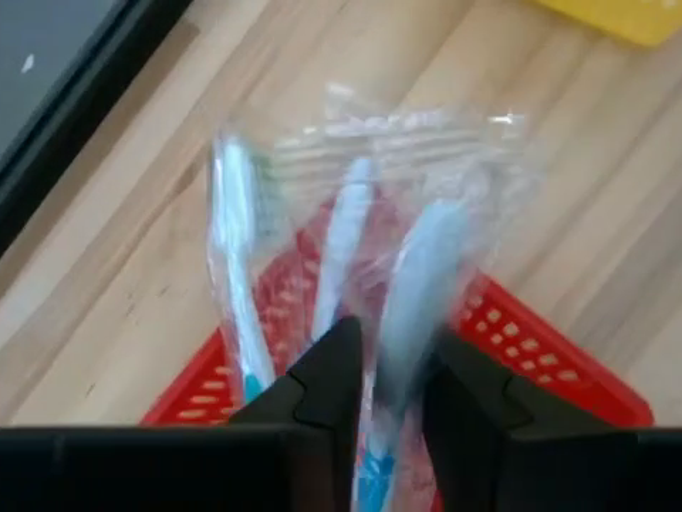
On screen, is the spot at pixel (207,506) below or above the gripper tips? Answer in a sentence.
In the picture, the spot at pixel (207,506) is below the gripper tips.
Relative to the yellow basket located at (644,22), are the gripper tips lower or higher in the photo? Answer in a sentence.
In the photo, the gripper tips appear lower than the yellow basket located at (644,22).
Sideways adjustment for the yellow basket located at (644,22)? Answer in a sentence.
Laterally, the yellow basket located at (644,22) lies away from the gripper tips by 10 centimetres to the right.
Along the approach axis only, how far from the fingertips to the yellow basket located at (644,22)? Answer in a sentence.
To be level with the yellow basket located at (644,22), the gripper must still advance 10 centimetres.
